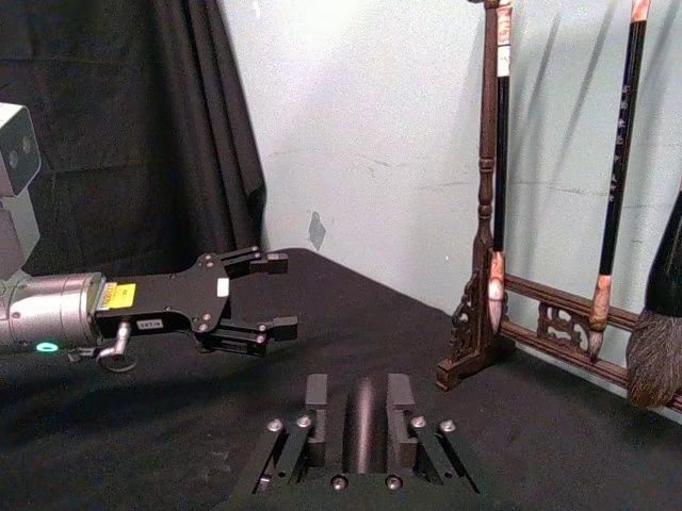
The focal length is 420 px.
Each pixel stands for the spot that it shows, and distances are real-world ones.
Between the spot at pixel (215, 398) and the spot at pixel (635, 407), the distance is 374 mm.
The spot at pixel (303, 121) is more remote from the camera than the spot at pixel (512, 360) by 307 mm.
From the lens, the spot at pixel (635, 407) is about 344 mm away.
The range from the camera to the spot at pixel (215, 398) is 413 mm.
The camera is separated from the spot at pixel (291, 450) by 126 mm.
